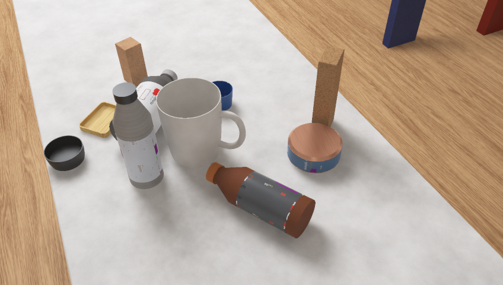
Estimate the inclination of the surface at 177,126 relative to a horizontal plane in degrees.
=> 89°
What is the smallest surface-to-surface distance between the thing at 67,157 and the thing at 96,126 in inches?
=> 1.3 in
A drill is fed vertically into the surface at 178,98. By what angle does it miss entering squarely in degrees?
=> 87°
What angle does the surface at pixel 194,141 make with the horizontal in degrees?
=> 87°
